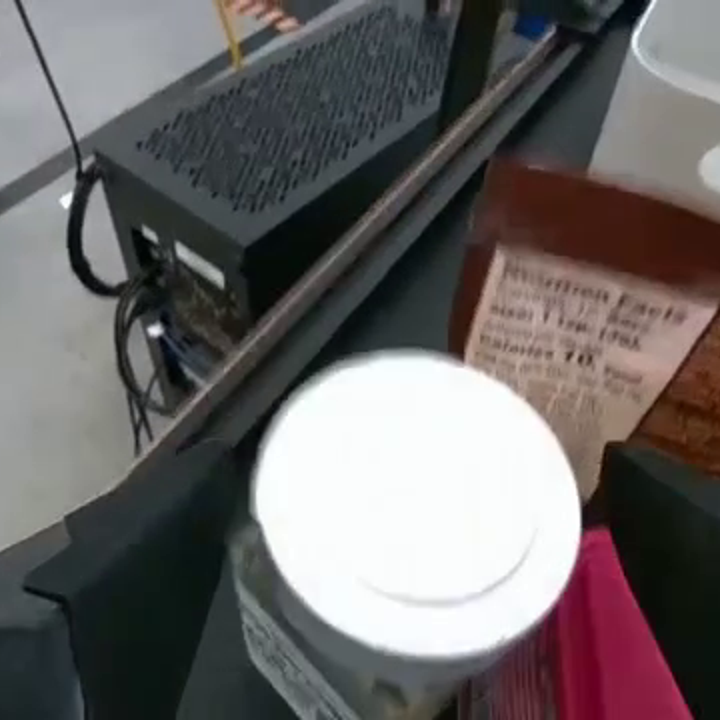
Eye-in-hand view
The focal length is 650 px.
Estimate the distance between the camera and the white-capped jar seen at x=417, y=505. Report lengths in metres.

0.089 m

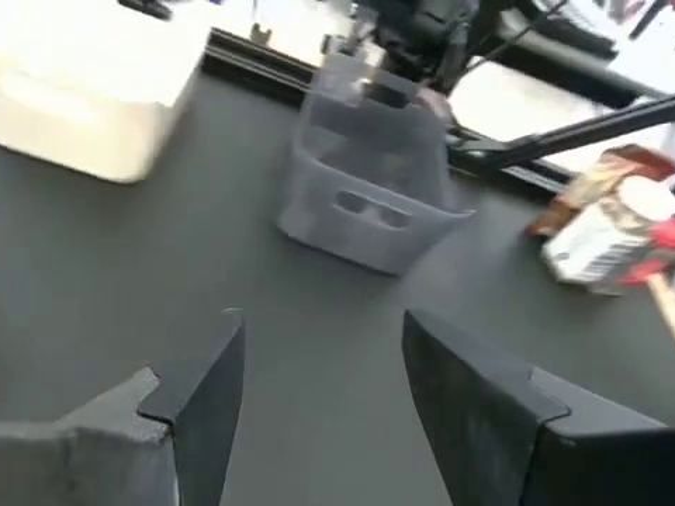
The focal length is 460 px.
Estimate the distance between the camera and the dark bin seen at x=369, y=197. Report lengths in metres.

0.323 m

